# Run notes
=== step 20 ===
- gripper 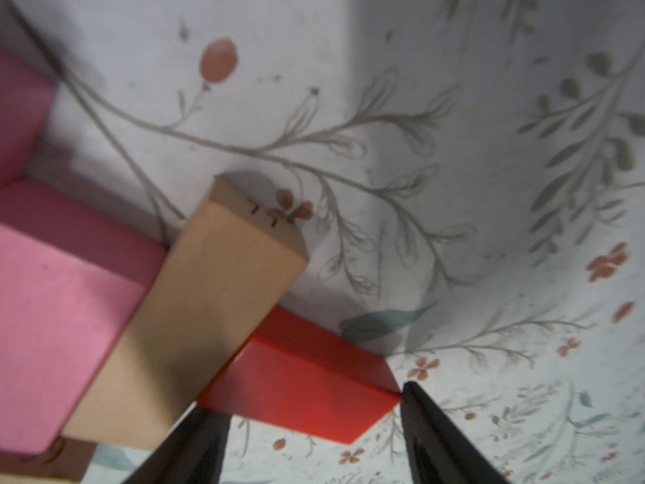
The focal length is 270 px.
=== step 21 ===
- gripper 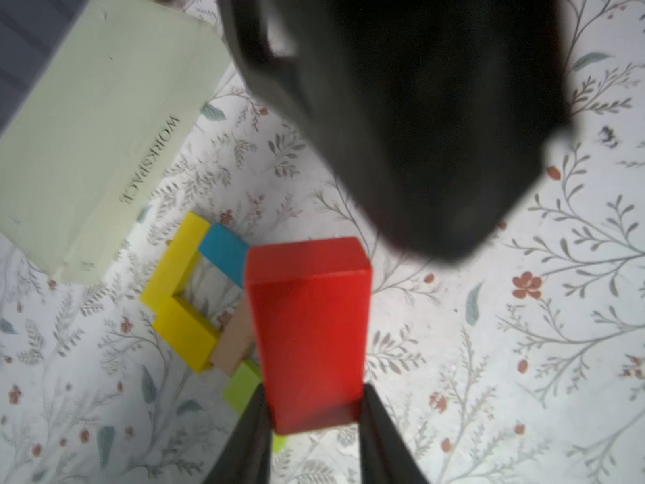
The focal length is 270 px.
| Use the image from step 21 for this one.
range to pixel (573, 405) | 177 mm |
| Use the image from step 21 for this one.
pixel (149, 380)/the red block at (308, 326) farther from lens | pixel (149, 380) |
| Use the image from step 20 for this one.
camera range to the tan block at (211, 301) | 58 mm |
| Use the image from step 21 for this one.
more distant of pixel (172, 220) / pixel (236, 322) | pixel (172, 220) |
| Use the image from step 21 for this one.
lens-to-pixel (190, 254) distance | 238 mm |
